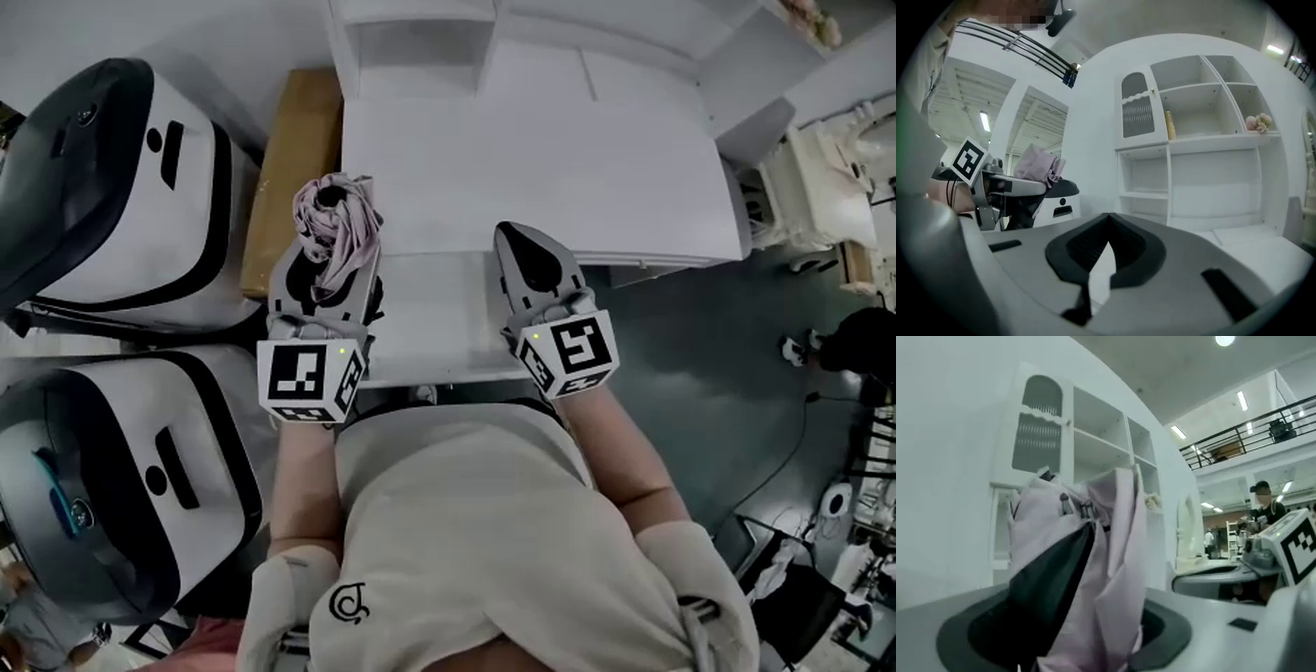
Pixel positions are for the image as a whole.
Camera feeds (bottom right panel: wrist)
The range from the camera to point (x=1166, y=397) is 15.5 ft.
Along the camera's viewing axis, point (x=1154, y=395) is 16.0 ft out.
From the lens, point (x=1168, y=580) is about 4.4 ft away.
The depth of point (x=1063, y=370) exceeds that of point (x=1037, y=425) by 1.7 ft.
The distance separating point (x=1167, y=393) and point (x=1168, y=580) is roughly 18.6 ft.
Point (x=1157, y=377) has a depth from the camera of 14.1 ft.
